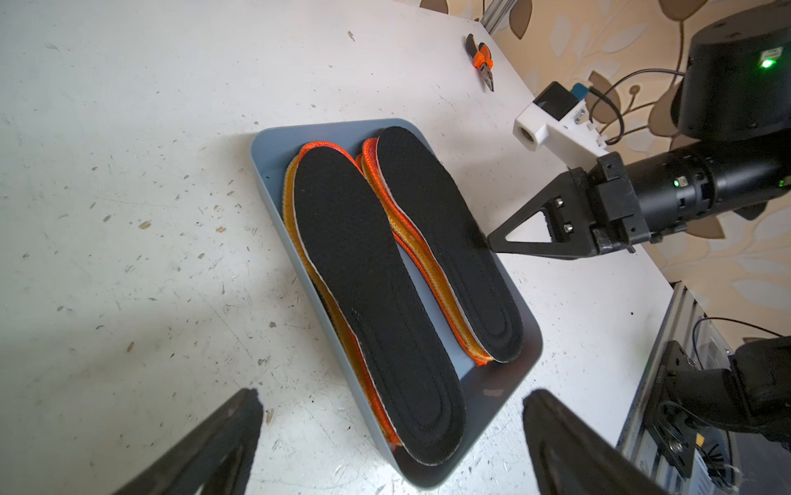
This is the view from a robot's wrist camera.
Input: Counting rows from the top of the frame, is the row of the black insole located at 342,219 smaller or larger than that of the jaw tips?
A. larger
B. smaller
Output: B.
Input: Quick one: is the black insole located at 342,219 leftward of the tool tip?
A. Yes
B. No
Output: A.
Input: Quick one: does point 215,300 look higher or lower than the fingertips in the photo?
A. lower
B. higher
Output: B.
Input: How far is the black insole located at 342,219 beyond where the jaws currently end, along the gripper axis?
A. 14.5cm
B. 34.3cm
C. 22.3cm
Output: A.
